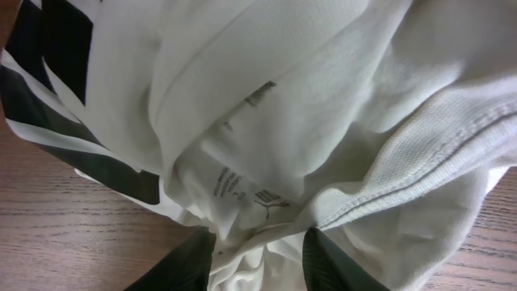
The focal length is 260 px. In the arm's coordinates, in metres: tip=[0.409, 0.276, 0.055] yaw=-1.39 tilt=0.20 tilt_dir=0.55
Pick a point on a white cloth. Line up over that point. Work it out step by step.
White cloth: pixel (368, 138)
Where the gripper would land: (258, 223)
Offset right in the image ≈ 0.034 m
Offset up in the image ≈ 0.041 m
Image right, in the arm's axes = (cos(yaw), sin(yaw)) = (cos(-1.39), sin(-1.39)) = (0.180, -0.984)
Image up, in the arm's axes = (-sin(yaw), cos(yaw)) = (0.984, 0.180)
Move = offset right × image right + offset up × image up = 0.034 × (0.180, -0.984) + 0.041 × (0.984, 0.180) = (0.046, -0.026) m
New position = tip + move = (0.409, 0.276) + (0.046, -0.026) = (0.455, 0.250) m
Length of the move = √(0.046² + (-0.026)²) = 0.053 m
Lined up before moving (within 0.02 m)? 0.053 ≥ 0.02, so no
